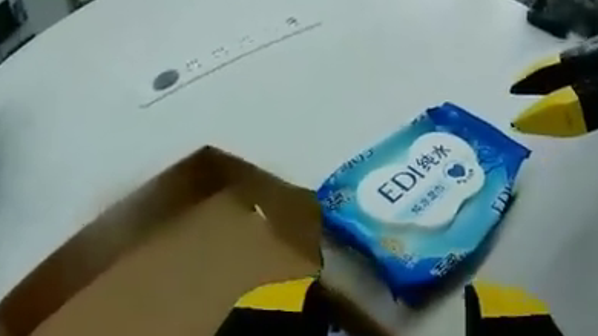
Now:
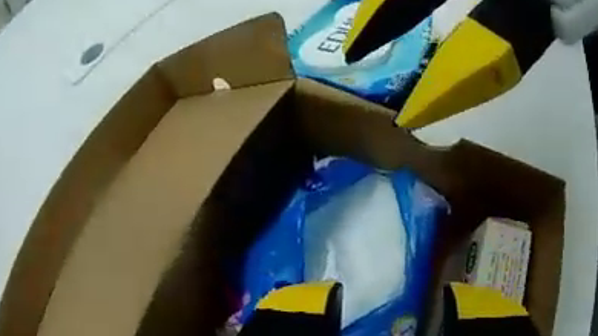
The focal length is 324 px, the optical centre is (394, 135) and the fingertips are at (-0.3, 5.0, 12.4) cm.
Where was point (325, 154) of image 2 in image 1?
[341, 329]
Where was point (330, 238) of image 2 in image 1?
out of view
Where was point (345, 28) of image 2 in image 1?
[416, 169]
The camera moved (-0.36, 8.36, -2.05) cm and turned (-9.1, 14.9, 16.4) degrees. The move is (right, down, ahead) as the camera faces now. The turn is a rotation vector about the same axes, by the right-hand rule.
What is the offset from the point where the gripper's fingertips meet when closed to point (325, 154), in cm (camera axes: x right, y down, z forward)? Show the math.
Match in image 1: (341, 329)
Lens distortion: too large to triangulate
Estimated depth ≈ 18.6 cm
Right of the camera = (x − centre x) × depth ÷ focal length = (325 − 394) × 18.6 ÷ 324 = -4.0 cm
Down from the camera = (y − centre y) × depth ÷ focal length = (154 − 135) × 18.6 ÷ 324 = 1.1 cm
Offset = (right, down, depth) − fingertips = (-4.0, 1.1, 18.6) − (-0.3, 5.0, 12.4) = (-3.7, -3.9, 6.2) cm
Is that point where the fingertips would close? no
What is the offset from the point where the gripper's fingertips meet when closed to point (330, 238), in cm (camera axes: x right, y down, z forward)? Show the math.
Match in image 1: out of view, so can't triangulate
Estimated depth ≈ 15.6 cm
Right of the camera ≈ -3.2 cm
Down from the camera ≈ 5.2 cm
Offset = (right, down, depth) − fingertips = (-3.2, 5.2, 15.6) − (-0.3, 5.0, 12.4) = (-2.9, 0.2, 3.2) cm
Is that point where the fingertips would close? no
